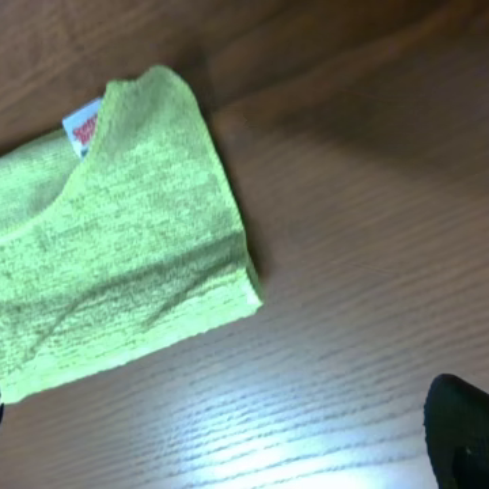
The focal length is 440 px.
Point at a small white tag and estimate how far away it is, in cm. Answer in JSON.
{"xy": [80, 122], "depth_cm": 20.9}
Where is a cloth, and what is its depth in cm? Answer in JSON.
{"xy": [56, 262], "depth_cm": 22.6}
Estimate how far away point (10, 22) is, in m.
0.238
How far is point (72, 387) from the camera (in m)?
0.239
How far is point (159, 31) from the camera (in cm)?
21.9
